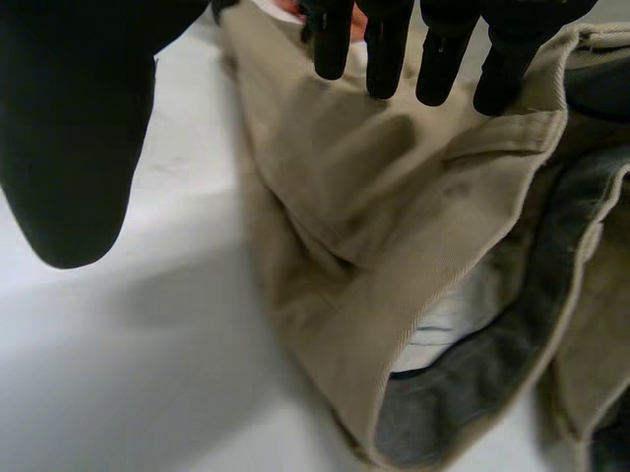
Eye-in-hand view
Q: How far off is pixel (x=109, y=423) from whoever took this picture?
A: 15.7 cm
Q: What's the z-distance of pixel (x=55, y=334) from the camera?
A: 16.7 cm
Q: How far apart, point to point, are pixel (x=55, y=334) and pixel (x=109, y=423)?
A: 4.5 cm
